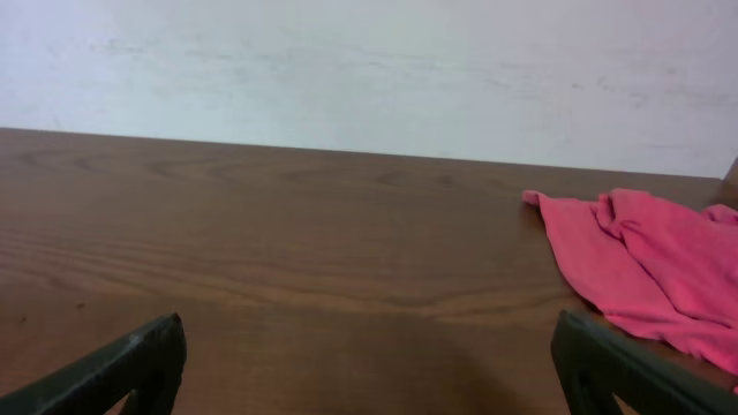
Say whether the red cloth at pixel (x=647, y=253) is left of the gripper.
[A] No [B] Yes
=> [A]
How far ahead along the tool axis is the red cloth from the TCP?
[A] 0.15 metres [B] 0.28 metres [C] 0.08 metres [D] 0.51 metres
=> [B]
